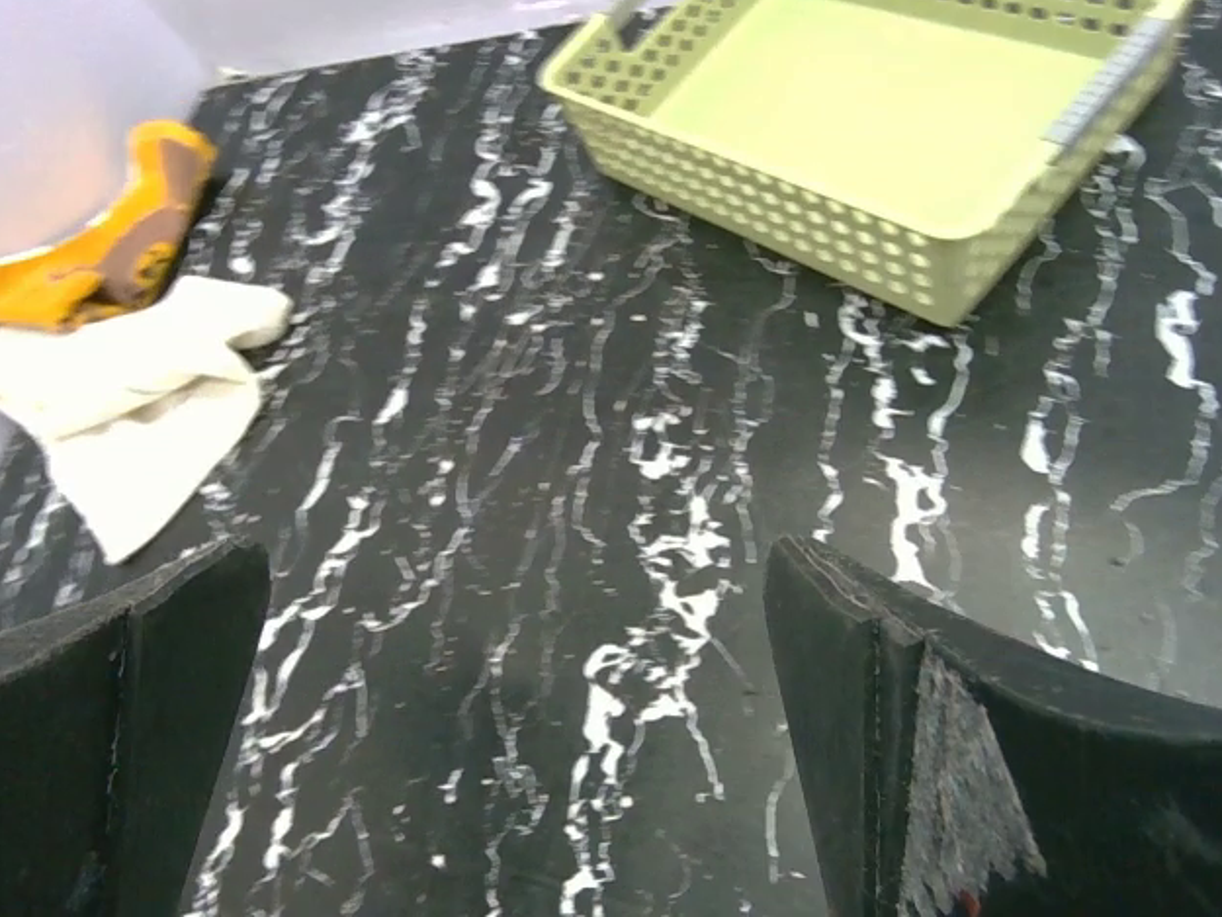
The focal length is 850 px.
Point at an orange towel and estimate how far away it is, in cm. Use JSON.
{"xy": [73, 282], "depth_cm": 65.6}
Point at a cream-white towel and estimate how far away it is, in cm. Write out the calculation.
Pixel: (130, 393)
Endpoints: (45, 457), (256, 286)
Size in the image = sqrt((256 - 45)^2 + (457 - 286)^2) = 272 px
True size: about 21.4 cm
Depth = focal length * true size / size in the image = 850 * 21.4 / 272 = 66.9 cm
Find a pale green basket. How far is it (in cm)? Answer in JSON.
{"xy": [872, 120], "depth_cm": 51.3}
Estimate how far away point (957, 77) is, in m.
0.503
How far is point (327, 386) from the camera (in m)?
0.587
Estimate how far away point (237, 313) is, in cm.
62.7
